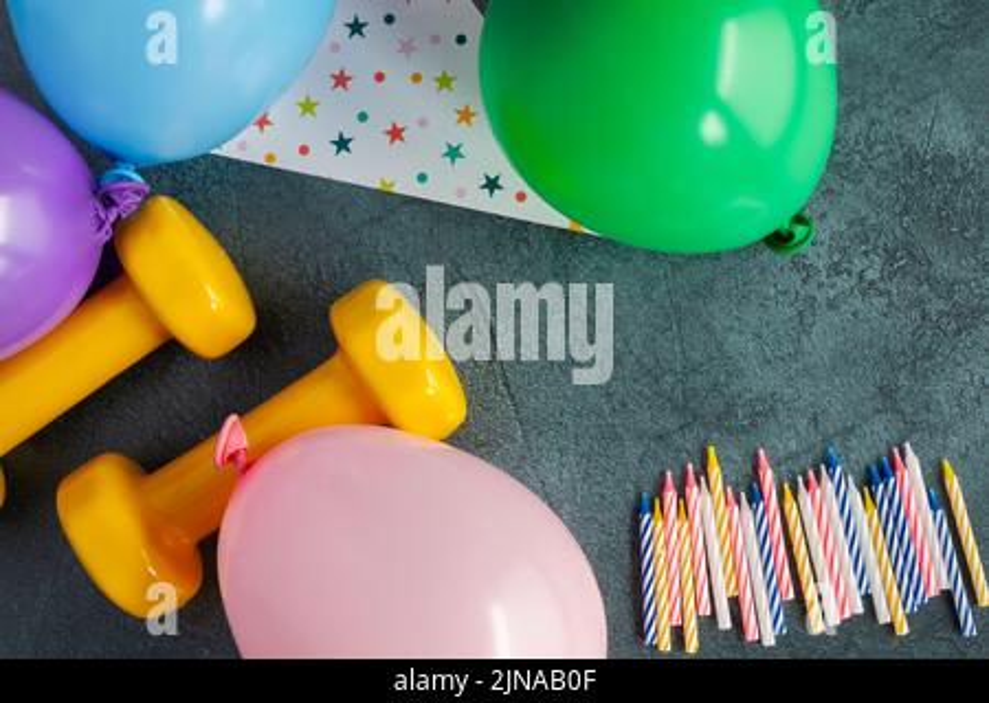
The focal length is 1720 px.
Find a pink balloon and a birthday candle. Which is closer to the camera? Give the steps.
Pink balloon: pixel (401, 554), depth ≈ 56.4 cm
Birthday candle: pixel (697, 541), depth ≈ 70.0 cm
Compare the depths: 56.4 < 70.0
Answer: pink balloon
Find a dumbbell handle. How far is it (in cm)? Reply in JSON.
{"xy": [267, 429], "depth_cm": 67.0}
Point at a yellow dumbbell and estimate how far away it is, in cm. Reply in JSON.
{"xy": [198, 493], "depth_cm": 67.2}
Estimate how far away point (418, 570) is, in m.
0.561
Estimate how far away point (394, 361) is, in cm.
64.6
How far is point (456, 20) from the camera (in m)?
0.715
